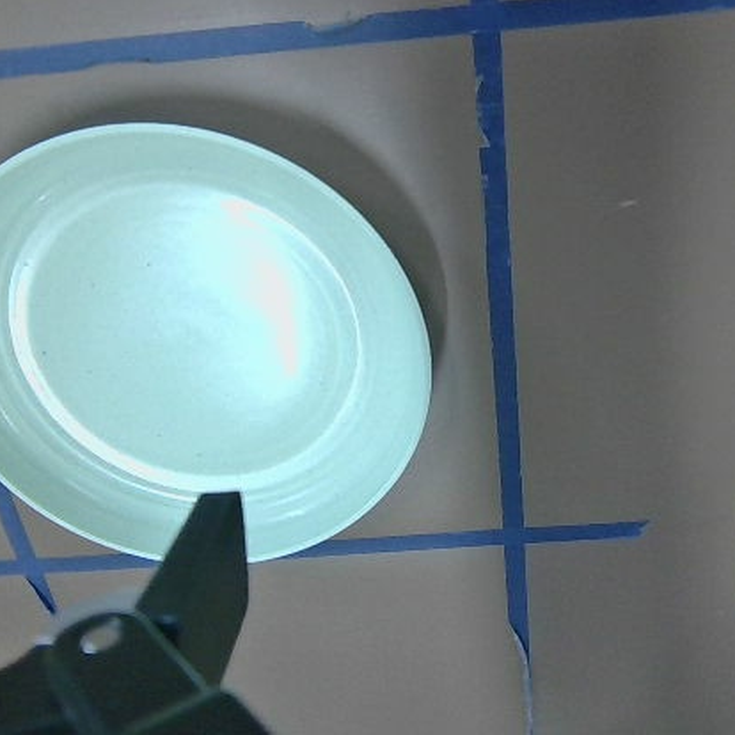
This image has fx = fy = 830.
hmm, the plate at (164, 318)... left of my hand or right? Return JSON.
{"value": "left"}

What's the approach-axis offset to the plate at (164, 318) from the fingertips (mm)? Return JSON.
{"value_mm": 176}

